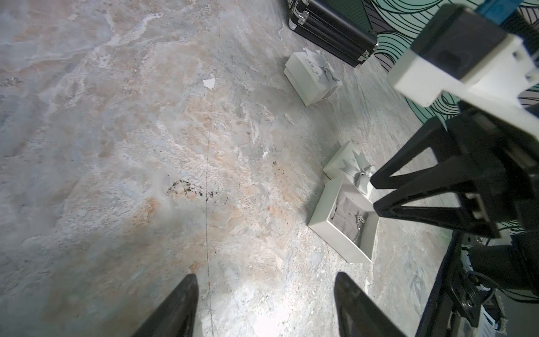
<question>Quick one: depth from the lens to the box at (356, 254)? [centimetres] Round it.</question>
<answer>Close to 22 centimetres.</answer>
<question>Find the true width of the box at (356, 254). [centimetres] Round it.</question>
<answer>9 centimetres, roughly.</answer>
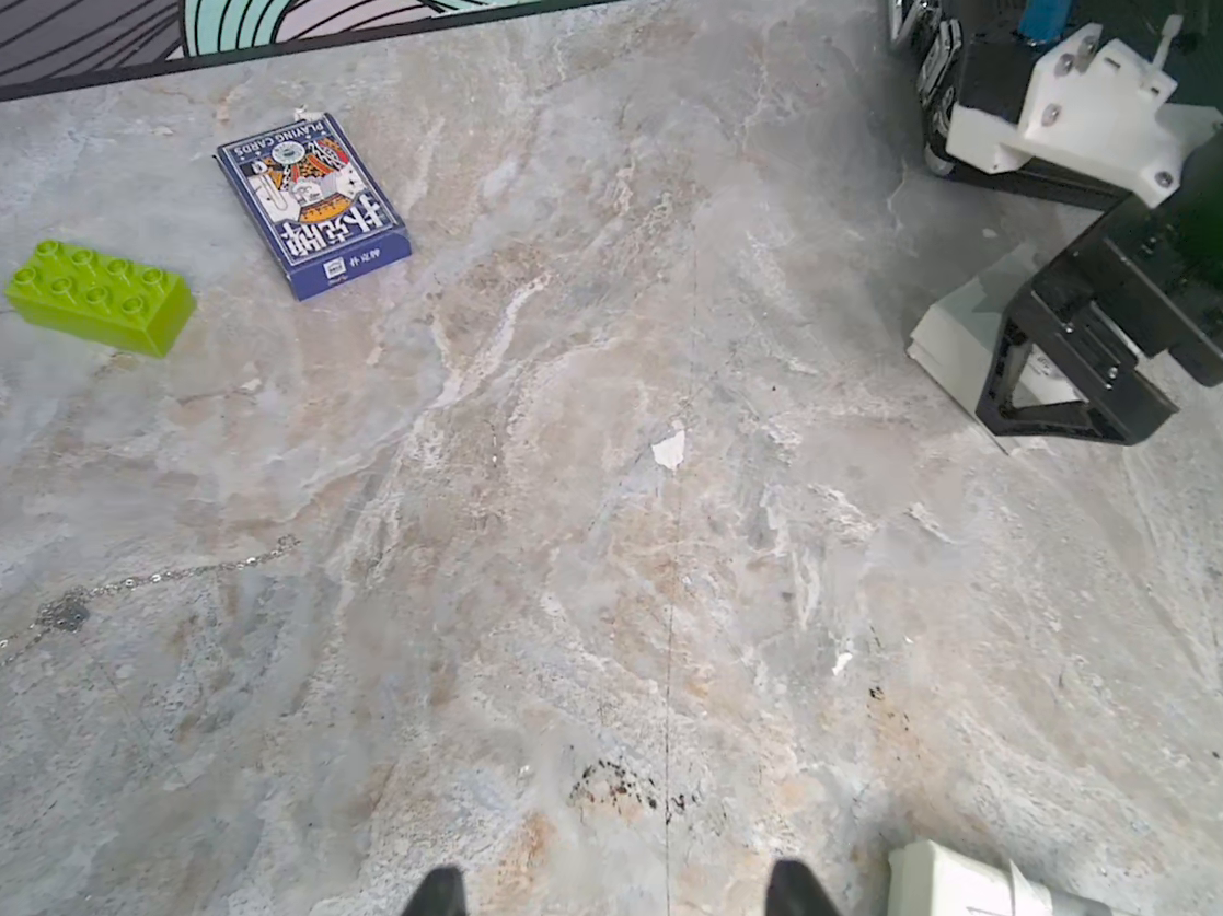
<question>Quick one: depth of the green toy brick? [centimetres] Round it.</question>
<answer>Close to 32 centimetres.</answer>
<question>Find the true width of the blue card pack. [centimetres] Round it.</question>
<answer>6 centimetres, roughly.</answer>
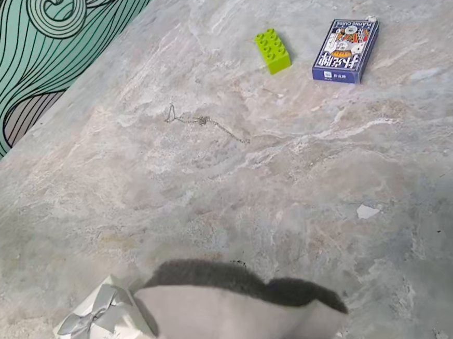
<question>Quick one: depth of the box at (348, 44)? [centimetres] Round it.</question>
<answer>Close to 45 centimetres.</answer>
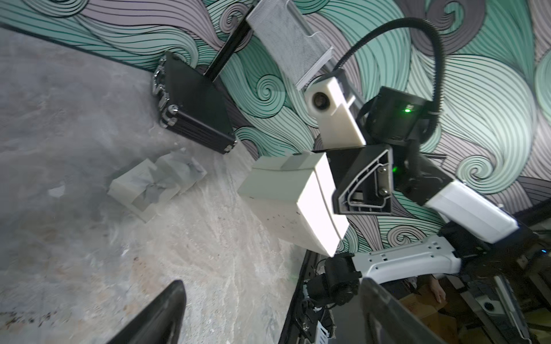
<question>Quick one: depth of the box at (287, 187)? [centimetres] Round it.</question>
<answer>Close to 15 centimetres.</answer>
